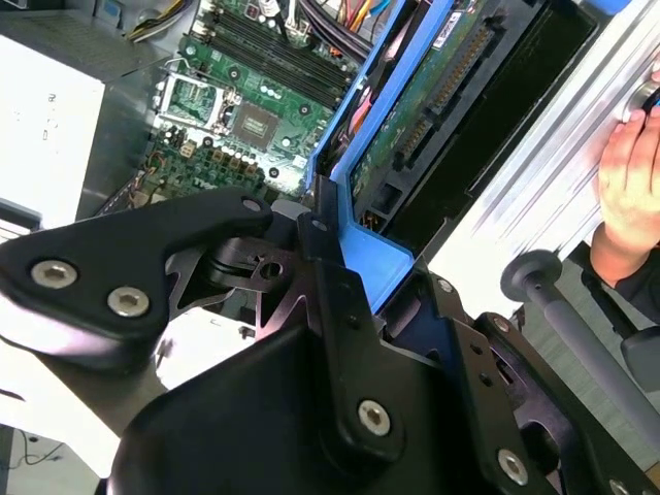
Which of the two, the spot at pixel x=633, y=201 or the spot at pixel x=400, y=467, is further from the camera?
That's the spot at pixel x=633, y=201.
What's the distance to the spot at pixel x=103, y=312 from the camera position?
63 millimetres from the camera.
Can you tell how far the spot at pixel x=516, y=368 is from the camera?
Maybe 107 millimetres.
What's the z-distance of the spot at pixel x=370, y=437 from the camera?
Close to 60 millimetres.
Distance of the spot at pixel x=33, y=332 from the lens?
I'd say 61 millimetres.
